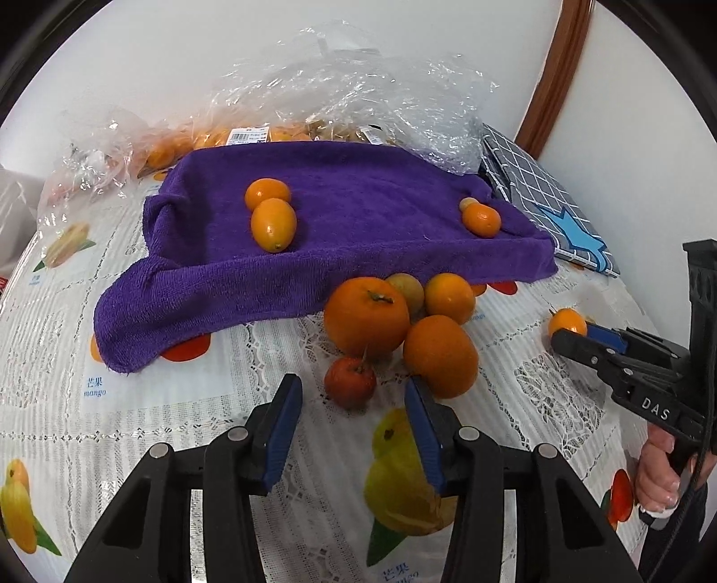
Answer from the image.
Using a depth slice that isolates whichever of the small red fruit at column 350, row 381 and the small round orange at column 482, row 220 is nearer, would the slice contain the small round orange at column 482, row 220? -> no
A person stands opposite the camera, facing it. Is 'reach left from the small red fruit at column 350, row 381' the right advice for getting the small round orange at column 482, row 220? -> yes
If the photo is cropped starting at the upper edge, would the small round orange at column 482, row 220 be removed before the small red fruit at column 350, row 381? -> yes
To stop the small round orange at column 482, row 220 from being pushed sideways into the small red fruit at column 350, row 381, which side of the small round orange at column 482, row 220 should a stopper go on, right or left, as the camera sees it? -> left
